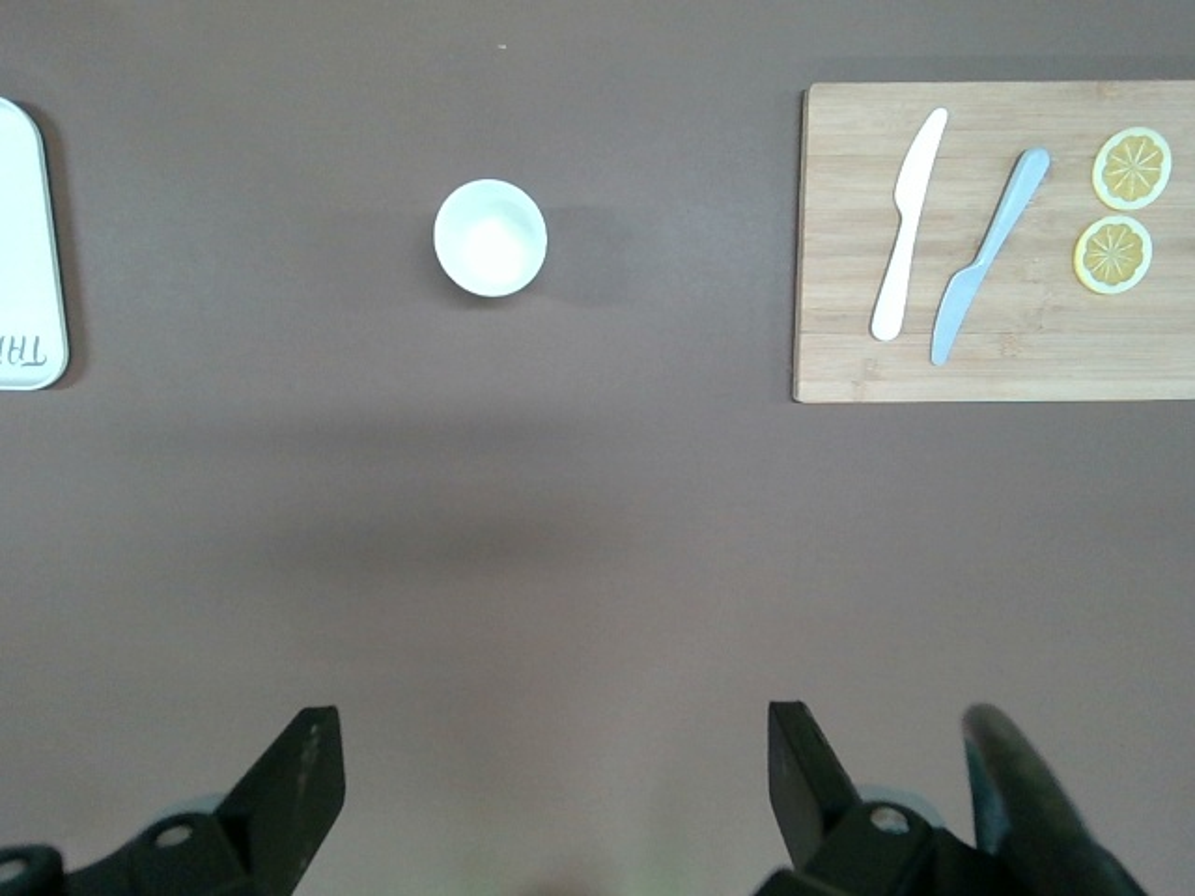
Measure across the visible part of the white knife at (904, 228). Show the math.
True span ≈ 16.9 cm
Endpoints: (880, 338), (930, 114)
Span in the image = √((930 − 880)² + (338 − 114)²) = 230 px
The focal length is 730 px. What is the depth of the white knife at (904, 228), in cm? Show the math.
Depth = focal length × true span / span in the image = 730 × 16.9 / 230 = 53.6 cm
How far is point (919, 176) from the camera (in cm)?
54.2
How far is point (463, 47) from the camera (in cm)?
53.8
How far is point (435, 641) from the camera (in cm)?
62.4
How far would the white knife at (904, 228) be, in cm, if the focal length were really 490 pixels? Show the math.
Depth = focal length × true span / span in the image = 490 × 16.9 / 230 = 36.0 cm
